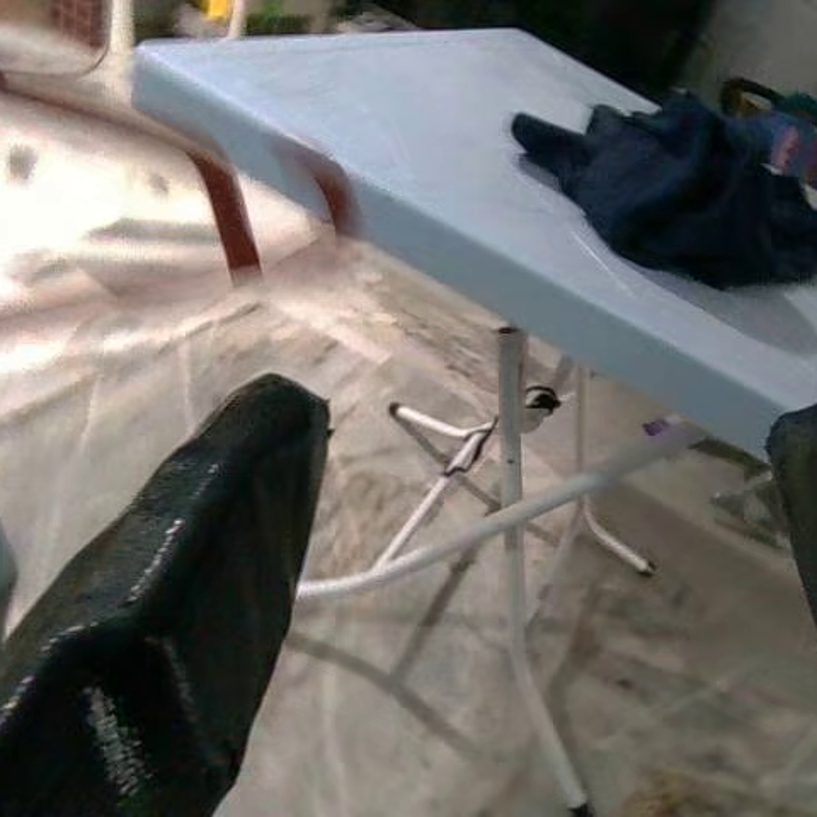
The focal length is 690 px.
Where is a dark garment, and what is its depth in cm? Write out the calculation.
Location: (674, 188)
Opposite edges: (618, 251), (730, 123)
Apparent size = √((730 − 618)² + (251 − 123)²) = 170 px
Actual size ≈ 10.3 cm
Distance = focal length × actual size ÷ apparent size = 690 × 10.3 ÷ 170 = 41.8 cm
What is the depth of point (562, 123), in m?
0.679
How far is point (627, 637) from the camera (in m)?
1.155
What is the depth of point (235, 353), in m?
1.320
